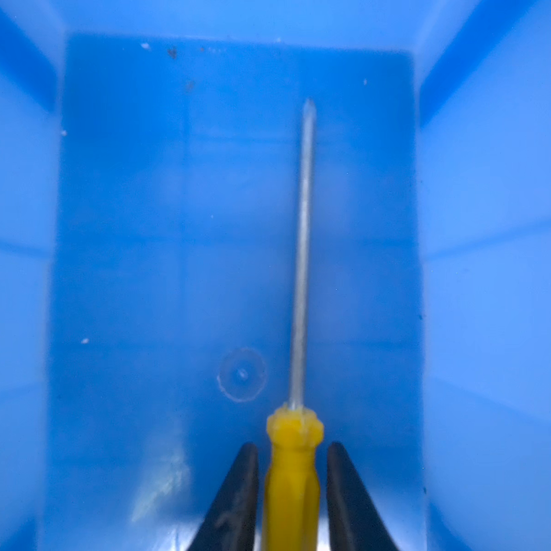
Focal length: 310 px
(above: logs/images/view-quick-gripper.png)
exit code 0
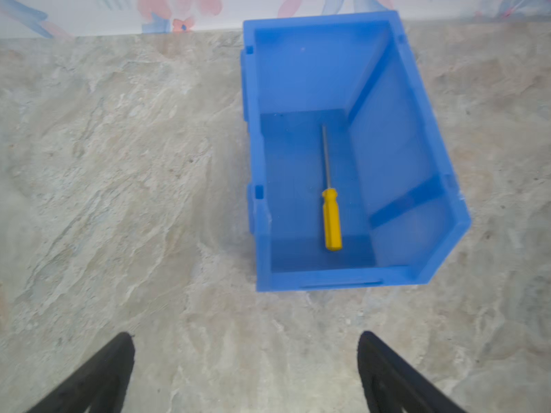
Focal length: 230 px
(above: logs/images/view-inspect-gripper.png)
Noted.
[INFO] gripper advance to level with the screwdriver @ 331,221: 17.0 cm
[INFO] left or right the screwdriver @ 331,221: Right
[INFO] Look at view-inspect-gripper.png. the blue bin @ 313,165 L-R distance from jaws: Right: 9.0 cm
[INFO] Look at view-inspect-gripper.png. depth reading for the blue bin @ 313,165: 30.2 cm
